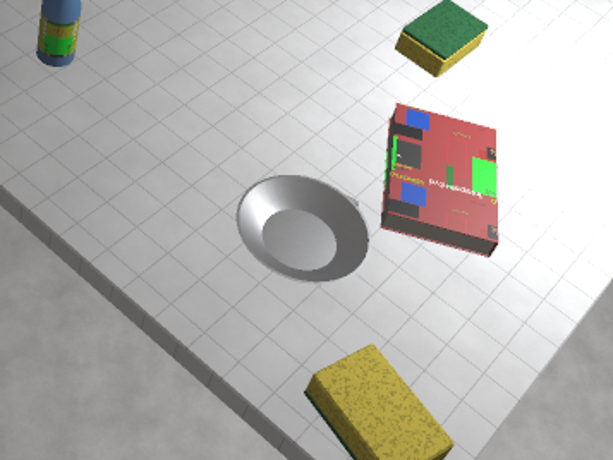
The plate @ <304, 229> sits 112.3 centimeters from the camera.
Seen from the camera, the sponge @ <378, 419> lies at a depth of 96.9 centimeters.
From the viewpoint of this photo, the bottle @ <59, 21> is 112.9 centimeters away.
Measured from the camera, the farther of the surface at <505, 457> and the surface at <277, 400> is the surface at <505, 457>.
The segment joining the plate @ <304, 229> and the sponge @ <378, 419> has a length of 23.4 centimeters.
The camera is separated from the surface at <67, 40> by 115.5 centimeters.
